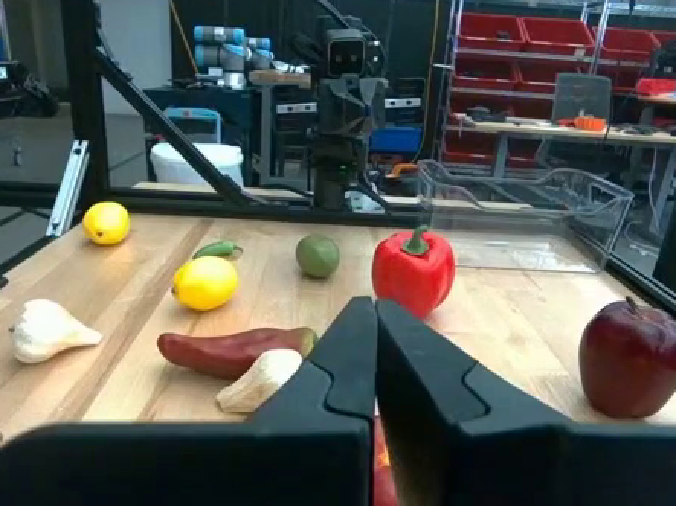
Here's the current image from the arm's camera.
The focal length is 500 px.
In the image, which direction should the red pepper at (x=412, y=272) be nudged to increase its distance from the lemon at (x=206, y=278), right or left?
right

Assuming the lens faces north, is the red apple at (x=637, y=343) west or east of the lemon?
east

Which edge of the image, left or right, is the gripper closer to than the red pepper at (x=412, y=272) is?
left

If a tool sits on the right side of the red apple in the camera's view and pushes it sideways, will the red apple move away from the gripper?
no

